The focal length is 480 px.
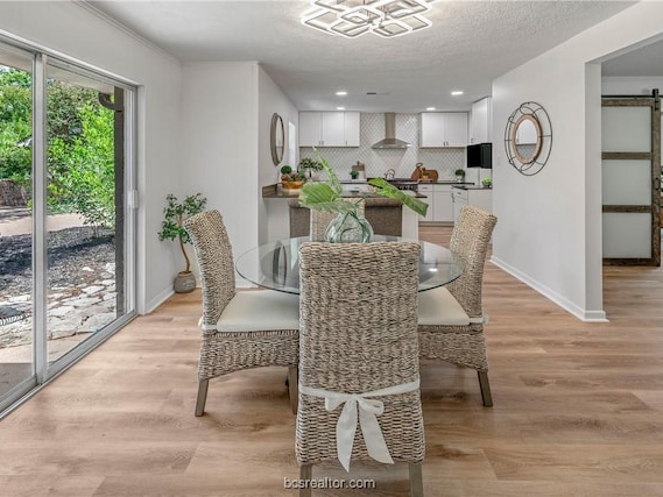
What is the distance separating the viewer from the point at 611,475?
1911 mm

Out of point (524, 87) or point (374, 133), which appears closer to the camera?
point (524, 87)

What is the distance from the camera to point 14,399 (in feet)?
8.25

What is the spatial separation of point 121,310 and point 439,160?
7.91 metres

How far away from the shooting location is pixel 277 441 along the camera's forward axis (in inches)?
85.0

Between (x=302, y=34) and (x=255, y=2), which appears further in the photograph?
(x=302, y=34)

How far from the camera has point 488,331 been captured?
3668mm

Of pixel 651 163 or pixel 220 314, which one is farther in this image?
pixel 651 163

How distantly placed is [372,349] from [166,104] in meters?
3.77

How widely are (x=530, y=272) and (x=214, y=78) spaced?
3.84 m

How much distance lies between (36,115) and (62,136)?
35 cm

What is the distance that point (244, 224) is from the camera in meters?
5.02

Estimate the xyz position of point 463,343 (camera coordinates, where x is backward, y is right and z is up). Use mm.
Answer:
(-2413, 656, -476)

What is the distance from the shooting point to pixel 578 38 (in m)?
3.97

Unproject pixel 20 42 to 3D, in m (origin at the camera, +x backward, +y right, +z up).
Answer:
(-2.51, -1.62, 1.07)

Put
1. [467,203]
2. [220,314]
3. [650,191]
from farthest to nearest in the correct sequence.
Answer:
[467,203]
[650,191]
[220,314]

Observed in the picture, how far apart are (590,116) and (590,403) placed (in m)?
2.41

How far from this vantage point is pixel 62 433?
2.21 m

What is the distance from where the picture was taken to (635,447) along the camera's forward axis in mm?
2104

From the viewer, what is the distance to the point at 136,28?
3.66m

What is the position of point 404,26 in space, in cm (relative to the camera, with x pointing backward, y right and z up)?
(-307, 47, 141)

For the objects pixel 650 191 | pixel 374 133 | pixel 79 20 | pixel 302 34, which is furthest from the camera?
pixel 374 133

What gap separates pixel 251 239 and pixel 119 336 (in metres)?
1.80
